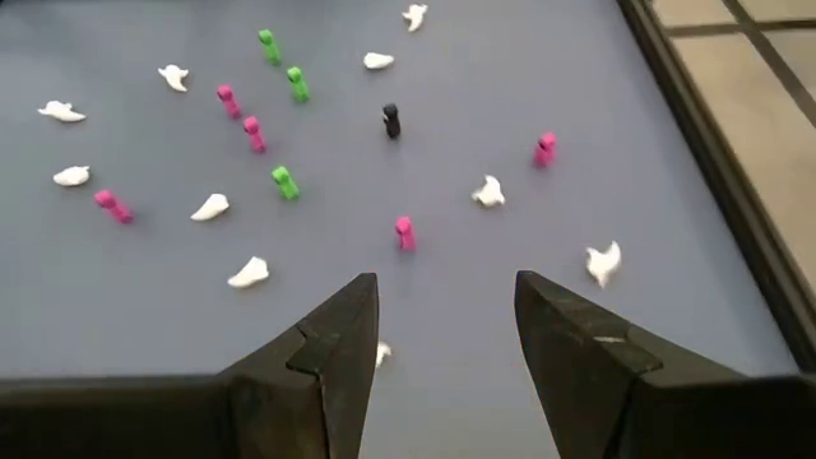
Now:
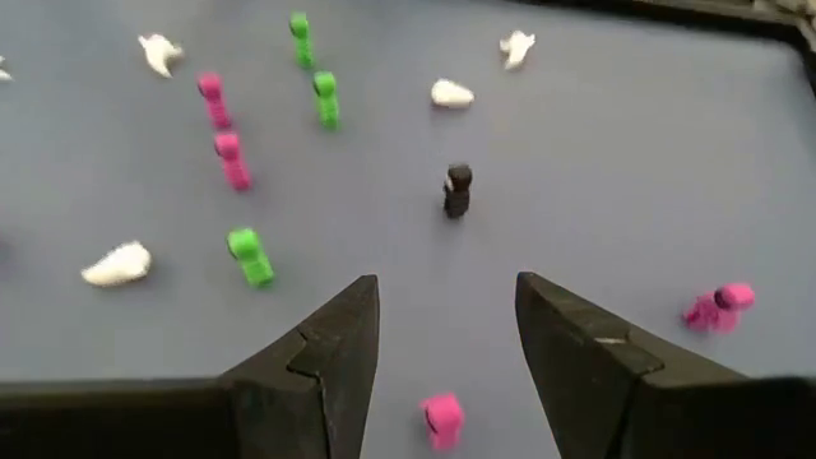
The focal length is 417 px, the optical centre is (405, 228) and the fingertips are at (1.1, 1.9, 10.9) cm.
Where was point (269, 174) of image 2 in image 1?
[279, 139]
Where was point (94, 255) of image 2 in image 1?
[194, 207]
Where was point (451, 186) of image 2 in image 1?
[387, 118]
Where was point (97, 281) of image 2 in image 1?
[204, 217]
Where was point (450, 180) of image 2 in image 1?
[386, 115]
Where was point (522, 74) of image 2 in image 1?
[423, 32]
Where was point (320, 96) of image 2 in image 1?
[293, 82]
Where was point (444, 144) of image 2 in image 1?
[380, 95]
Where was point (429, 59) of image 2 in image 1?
[357, 37]
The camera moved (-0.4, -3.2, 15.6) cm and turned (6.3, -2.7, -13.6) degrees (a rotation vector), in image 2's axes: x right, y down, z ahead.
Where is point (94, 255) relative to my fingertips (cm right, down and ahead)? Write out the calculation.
Match in image 1: (194, 207)
Lens distortion: small
Without the rotation = (194, 207) rotated by (-6.3, 2.7, 13.6) degrees = (224, 207)
Parallax in x = 224 - 94 = 130 px
Pixels from centre = 224 - 405 = -181 px
Depth = (focal length * move right - pixels from centre * move ahead) / parallax = (417 * (-0.4) - (-181) * 15.6) / 130 = (-166.8 - (-2823.6)) / 130 = 2656.8 / 130 = 20.4 cm
Right of the camera ~ -15.4 cm
Down from the camera ~ 1.3 cm
From the fingertips = (right, down, depth) - fingertips = (-15.4, 1.3, 20.4) - (1.1, 1.9, 10.9) = (-16.5, -0.6, 9.5) cm
Between the fingers? no
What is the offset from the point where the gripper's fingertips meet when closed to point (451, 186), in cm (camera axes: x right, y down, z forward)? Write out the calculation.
Match in image 1: (387, 118)
Lens distortion: small
Without the rotation = (387, 118) rotated by (-6.3, 2.7, 13.6) degrees = (427, 167)
Parallax in x = 427 - 451 = -24 px
Pixels from centre = 427 - 405 = 22 px
Depth = (focal length * move right - pixels from centre * move ahead) / parallax = (417 * (-0.4) - 22 * 15.6) / (-24) = (-166.8 - 343.2) / (-24) = -510 / (-24) = 21.2 cm
Right of the camera = (x - centre x) * depth / focal length = (451 - 405) * 21.2 / 417 = 2.3 cm
Down from the camera = (y - centre y) * depth / focal length = (186 - 228) * 21.2 / 417 = -2.1 cm
From the fingertips = (right, down, depth) - fingertips = (2.3, -2.1, 21.2) - (1.1, 1.9, 10.9) = (1.2, -4.0, 10.3) cm
Between the fingers? no
